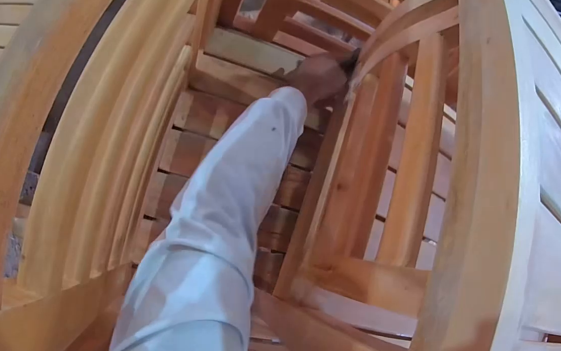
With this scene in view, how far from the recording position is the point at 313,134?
619 mm

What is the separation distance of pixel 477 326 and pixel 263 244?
460 millimetres

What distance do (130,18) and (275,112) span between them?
223mm

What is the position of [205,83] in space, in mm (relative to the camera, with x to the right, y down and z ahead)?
(-139, -171, 550)

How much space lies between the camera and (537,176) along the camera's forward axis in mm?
137

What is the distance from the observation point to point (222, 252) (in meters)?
0.24

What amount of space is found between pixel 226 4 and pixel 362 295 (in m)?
0.54

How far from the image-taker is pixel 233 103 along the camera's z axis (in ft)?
1.88

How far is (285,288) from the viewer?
404mm

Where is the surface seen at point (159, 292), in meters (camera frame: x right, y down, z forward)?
(-0.093, 0.087, 0.213)

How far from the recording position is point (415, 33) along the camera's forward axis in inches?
12.97

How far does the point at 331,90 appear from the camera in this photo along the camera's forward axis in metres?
0.47

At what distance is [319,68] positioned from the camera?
47.0 cm

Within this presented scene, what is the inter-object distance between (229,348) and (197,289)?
0.164 ft

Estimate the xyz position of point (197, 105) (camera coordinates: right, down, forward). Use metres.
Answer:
(-0.151, -0.128, 0.546)

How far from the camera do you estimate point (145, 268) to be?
242 mm
